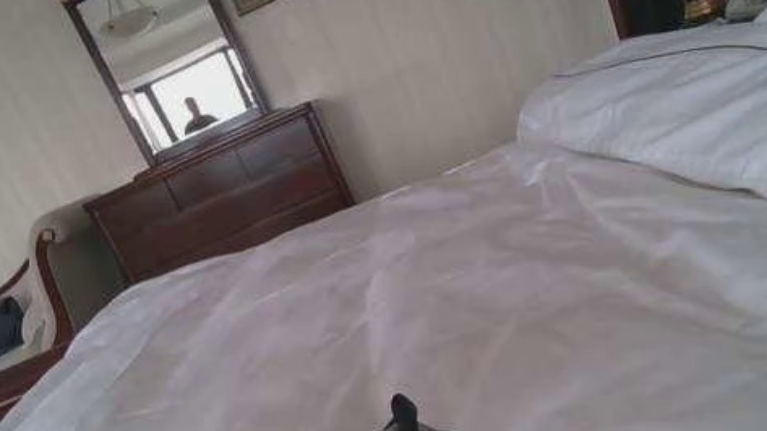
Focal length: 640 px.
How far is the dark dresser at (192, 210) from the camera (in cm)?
301.4
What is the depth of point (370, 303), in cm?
77.5
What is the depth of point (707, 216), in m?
0.628
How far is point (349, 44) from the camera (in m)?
3.210
